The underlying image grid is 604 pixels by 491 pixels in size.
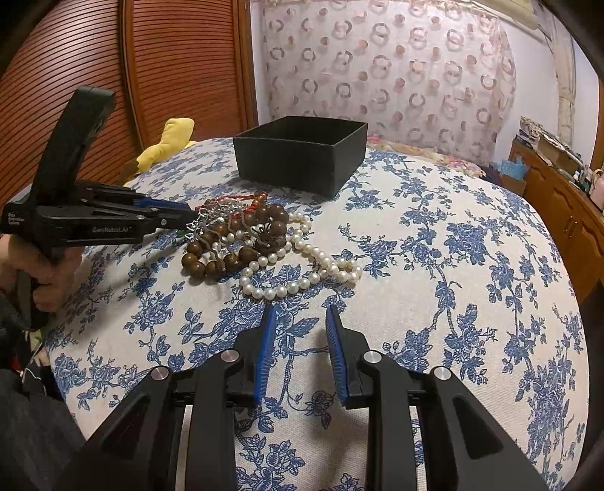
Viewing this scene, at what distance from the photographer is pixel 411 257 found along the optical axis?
171 millimetres

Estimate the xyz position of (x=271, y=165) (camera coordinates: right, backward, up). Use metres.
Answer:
(-0.032, -0.244, 0.099)

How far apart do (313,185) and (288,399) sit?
199mm

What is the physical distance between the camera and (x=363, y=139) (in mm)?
273

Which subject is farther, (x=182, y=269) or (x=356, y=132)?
(x=356, y=132)

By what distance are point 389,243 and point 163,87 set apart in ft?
3.498

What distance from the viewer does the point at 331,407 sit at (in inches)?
3.93

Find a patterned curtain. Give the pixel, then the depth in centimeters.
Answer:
[378, 64], 137.7 centimeters

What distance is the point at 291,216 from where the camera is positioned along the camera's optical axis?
208mm

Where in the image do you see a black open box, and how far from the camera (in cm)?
(302, 151), 21.3 cm

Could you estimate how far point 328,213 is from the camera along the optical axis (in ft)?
0.714

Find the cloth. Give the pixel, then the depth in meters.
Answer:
(434, 264), 0.164 meters

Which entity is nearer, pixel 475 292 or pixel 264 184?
pixel 475 292

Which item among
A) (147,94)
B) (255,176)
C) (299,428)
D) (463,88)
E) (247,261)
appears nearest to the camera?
(299,428)

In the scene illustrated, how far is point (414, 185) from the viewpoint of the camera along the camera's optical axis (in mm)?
257

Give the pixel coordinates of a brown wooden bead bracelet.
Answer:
(227, 244)

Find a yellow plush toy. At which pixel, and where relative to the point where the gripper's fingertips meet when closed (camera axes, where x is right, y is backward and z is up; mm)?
(170, 140), offset (-402, -445, 390)

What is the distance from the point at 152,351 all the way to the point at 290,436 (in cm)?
10.2

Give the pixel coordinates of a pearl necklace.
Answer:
(302,272)

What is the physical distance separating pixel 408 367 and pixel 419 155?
4.271 ft

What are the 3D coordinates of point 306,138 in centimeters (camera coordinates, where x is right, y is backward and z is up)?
(0.9, -32.3, 17.7)

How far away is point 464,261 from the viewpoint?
0.539 feet

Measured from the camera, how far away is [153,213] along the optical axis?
0.497ft
